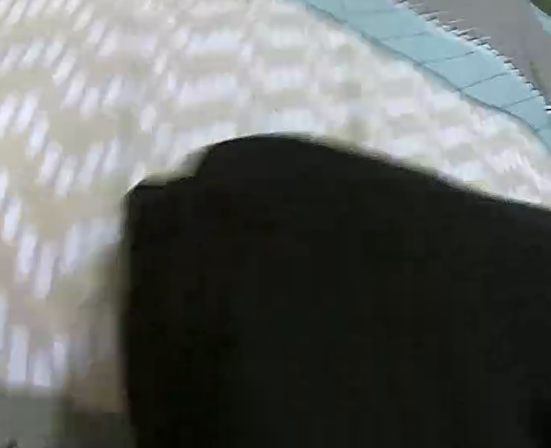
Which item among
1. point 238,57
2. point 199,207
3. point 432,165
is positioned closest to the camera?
point 199,207

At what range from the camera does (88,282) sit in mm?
162

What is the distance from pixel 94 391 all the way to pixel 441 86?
30.4cm

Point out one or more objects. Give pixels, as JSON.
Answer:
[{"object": "folded black pants", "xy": [398, 361]}]

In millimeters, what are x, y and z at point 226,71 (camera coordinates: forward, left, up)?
(258, 22, 66)

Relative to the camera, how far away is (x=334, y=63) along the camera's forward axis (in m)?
0.32

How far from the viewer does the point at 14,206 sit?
0.531 feet

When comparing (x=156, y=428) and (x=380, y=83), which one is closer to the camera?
(x=156, y=428)

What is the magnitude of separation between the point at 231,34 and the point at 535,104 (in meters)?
0.29

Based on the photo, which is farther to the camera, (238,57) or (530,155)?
(530,155)

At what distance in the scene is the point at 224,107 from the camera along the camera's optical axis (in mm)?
243

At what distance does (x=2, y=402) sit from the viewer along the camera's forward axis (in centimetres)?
12.9

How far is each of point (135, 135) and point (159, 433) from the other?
0.352 feet

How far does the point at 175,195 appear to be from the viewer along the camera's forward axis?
185 mm

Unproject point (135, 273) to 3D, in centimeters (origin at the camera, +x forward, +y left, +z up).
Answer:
(16.7, 3.9, -1.3)

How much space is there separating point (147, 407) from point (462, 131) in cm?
27.4

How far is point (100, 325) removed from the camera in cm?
15.7

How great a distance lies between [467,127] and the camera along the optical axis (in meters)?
0.36
